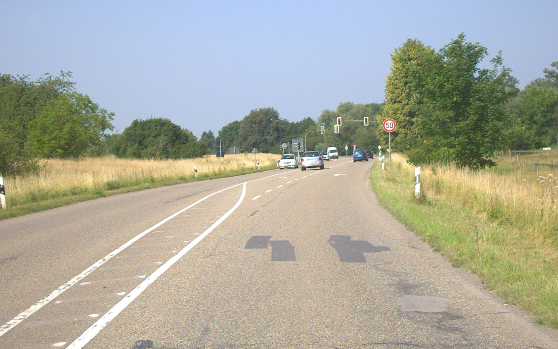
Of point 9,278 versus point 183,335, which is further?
point 9,278

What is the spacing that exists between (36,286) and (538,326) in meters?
5.71

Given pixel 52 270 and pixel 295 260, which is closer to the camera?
pixel 52 270

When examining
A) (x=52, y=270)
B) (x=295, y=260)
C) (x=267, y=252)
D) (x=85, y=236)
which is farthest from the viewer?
(x=85, y=236)

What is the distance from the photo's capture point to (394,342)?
29.8 ft

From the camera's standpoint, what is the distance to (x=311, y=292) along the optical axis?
39.7 ft

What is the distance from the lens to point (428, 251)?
56.6ft

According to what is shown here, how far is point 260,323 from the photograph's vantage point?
9.99 m

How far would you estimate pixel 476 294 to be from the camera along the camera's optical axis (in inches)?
484

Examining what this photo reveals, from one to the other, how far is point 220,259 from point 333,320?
5769 mm

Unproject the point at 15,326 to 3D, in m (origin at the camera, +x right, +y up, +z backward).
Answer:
(-2.31, -1.32, -9.78)

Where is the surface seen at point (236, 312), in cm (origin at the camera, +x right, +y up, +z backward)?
(-40, -130, -1059)

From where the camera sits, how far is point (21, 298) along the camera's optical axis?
11.7 metres

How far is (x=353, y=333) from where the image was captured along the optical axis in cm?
940

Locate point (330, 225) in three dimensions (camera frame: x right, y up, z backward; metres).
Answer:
(1.05, -1.02, -22.71)

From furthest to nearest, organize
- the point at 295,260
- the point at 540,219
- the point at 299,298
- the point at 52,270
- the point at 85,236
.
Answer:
the point at 540,219, the point at 85,236, the point at 295,260, the point at 52,270, the point at 299,298

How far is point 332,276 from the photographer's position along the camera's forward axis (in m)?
13.6

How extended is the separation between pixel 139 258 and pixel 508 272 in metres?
5.46

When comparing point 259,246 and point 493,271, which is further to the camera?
point 259,246

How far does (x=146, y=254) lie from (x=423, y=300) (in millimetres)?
5833

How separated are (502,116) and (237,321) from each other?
39.2 metres

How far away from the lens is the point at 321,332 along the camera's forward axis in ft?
31.1

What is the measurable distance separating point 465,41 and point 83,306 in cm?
3887
